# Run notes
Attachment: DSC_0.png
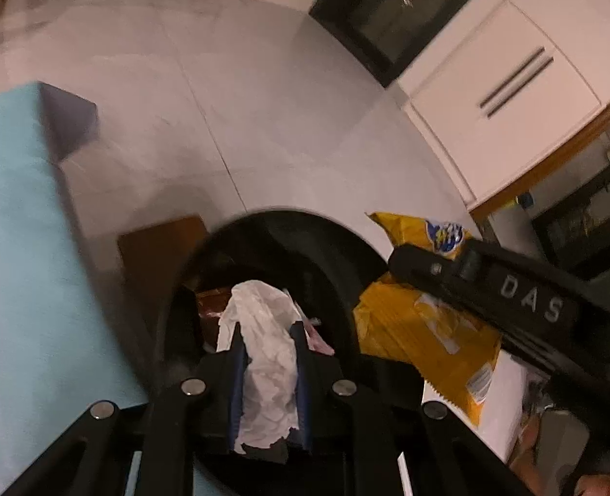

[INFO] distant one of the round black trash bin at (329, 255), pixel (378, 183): pixel (378, 183)
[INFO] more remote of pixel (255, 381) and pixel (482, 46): pixel (482, 46)
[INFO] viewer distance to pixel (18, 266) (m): 0.13
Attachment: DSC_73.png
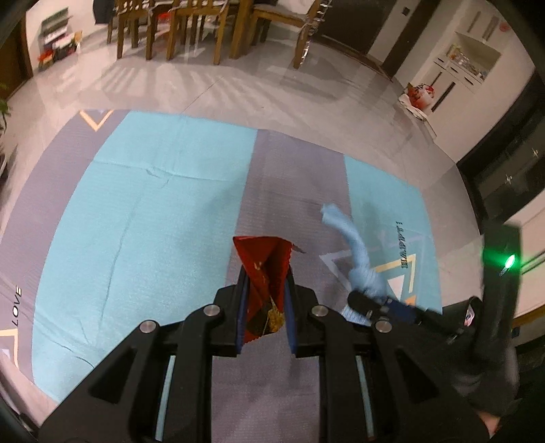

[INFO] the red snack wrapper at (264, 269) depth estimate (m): 0.11
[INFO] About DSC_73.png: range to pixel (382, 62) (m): 2.66
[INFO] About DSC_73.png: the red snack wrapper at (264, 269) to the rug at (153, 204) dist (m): 0.17
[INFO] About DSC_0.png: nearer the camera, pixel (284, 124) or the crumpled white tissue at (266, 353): crumpled white tissue at (266, 353)
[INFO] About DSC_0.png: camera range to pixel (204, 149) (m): 0.66
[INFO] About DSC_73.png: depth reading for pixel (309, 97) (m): 1.04
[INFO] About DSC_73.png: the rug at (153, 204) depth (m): 0.21
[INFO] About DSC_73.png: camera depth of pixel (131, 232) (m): 0.19
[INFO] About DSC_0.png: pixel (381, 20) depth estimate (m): 1.54
